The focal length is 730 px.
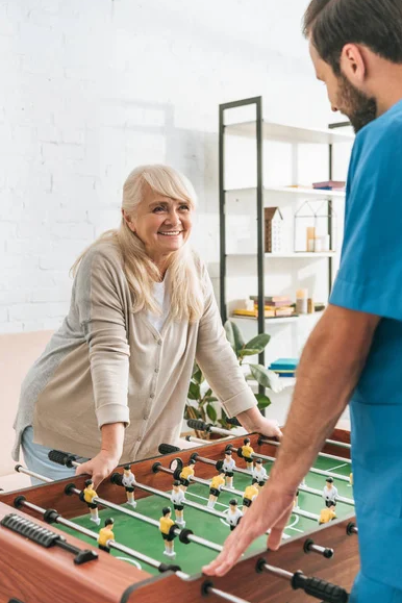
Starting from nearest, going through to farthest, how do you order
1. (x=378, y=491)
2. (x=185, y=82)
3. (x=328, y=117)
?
(x=378, y=491), (x=185, y=82), (x=328, y=117)

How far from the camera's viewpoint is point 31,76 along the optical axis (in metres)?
3.77

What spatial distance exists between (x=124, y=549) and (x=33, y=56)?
3073 millimetres

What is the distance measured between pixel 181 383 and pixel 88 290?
1.43ft

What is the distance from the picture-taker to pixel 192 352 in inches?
89.5

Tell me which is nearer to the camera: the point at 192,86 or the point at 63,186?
the point at 63,186

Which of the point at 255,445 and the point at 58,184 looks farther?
the point at 58,184

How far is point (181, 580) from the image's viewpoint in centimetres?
112

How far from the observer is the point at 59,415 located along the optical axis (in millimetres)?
2177

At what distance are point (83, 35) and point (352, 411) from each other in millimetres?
3393

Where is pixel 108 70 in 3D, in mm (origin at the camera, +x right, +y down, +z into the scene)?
(-521, -1308, 4133)

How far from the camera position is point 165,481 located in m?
1.84

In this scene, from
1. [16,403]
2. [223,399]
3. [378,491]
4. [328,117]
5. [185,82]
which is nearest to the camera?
[378,491]

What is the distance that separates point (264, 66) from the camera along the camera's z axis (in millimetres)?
5092

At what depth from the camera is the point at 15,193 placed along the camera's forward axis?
3728 mm

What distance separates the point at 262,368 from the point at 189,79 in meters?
1.87

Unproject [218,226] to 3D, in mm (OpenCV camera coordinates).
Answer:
(114, -499, 4860)

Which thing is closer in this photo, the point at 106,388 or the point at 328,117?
the point at 106,388

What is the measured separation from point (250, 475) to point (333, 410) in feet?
2.86

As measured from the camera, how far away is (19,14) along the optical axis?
369cm

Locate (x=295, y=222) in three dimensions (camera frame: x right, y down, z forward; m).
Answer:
(0.70, -0.59, 5.40)

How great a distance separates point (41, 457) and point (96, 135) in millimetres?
2335

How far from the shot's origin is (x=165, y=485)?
1.84 meters
